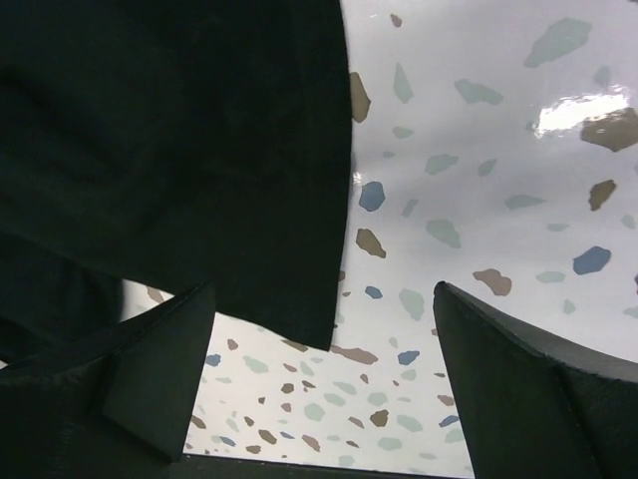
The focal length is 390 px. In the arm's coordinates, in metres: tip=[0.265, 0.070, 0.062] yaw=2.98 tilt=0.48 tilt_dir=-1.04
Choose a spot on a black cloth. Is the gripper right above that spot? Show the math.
Black cloth: pixel (175, 132)
Spot straight below the gripper: (359, 228)
Gap right in the image ≈ -0.095 m
Gap up in the image ≈ 0.042 m
Image right, in the arm's axes = (cos(yaw), sin(yaw)) = (cos(2.98), sin(2.98)) = (-0.987, 0.161)
Image up, in the arm's axes = (-sin(yaw), cos(yaw)) = (-0.161, -0.987)
Move = gap right × image right + gap up × image up = -0.095 × (-0.987, 0.161) + 0.042 × (-0.161, -0.987) = (0.087, -0.057) m
New position = tip + move = (0.265, 0.070) + (0.087, -0.057) = (0.352, 0.013) m
Distance to move = √(0.087² + (-0.057)²) = 0.104 m
Lined up (within 0.02 m)? 0.104 ≥ 0.02, so no
